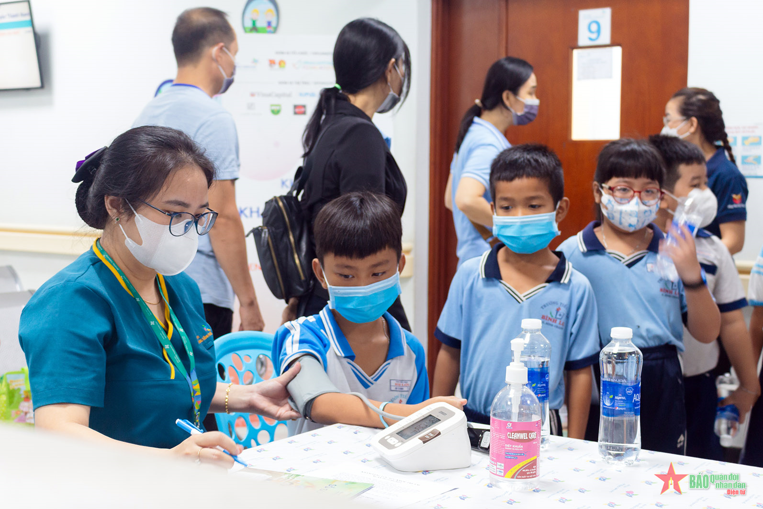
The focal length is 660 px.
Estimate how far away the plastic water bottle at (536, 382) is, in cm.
128.5
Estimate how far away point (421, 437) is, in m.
1.16
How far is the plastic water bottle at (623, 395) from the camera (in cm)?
122.4
